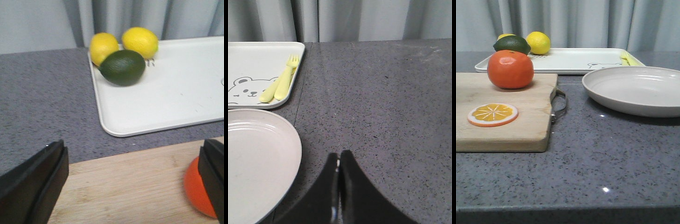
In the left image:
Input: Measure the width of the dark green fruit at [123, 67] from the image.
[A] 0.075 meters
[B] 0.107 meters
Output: A
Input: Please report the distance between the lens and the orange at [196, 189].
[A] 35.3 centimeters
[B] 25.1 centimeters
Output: B
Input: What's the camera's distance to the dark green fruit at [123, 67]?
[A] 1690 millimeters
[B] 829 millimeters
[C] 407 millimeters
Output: C
